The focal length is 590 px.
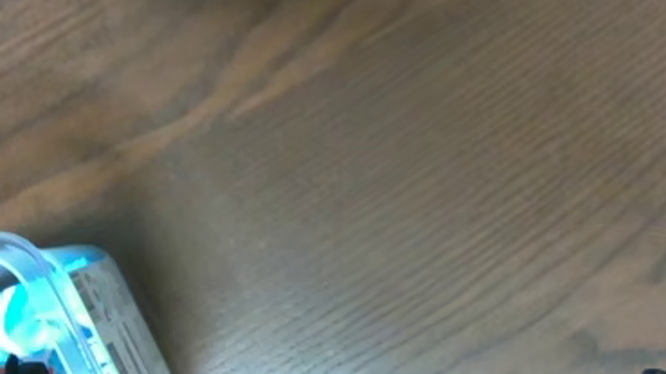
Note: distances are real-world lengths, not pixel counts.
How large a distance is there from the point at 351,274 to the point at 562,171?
119 mm

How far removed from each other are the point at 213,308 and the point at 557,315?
17.4cm

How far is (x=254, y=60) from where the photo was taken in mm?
293

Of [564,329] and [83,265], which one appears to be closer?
[83,265]

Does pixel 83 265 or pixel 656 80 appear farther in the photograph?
pixel 656 80

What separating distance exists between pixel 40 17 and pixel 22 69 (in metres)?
0.027

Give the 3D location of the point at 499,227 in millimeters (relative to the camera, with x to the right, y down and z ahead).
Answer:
(85, 21, 295)

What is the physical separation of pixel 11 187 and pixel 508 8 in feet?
0.867

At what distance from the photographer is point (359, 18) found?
0.966 ft

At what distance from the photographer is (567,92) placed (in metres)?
0.296

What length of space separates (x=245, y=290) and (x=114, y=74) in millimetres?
126

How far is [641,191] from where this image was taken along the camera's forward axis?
0.296 meters

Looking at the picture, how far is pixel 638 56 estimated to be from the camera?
0.973 ft

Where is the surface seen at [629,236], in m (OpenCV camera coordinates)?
(0.152, 0.025, 0.296)

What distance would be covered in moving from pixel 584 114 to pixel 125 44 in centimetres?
23.4

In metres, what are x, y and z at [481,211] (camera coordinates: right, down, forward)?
(0.075, 0.012, 0.294)

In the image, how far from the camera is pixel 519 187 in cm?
29.5

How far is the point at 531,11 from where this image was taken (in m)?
0.296

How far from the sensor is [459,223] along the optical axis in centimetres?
29.4

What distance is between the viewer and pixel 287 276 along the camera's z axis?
29.2 centimetres

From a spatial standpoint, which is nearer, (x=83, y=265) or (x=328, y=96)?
(x=83, y=265)
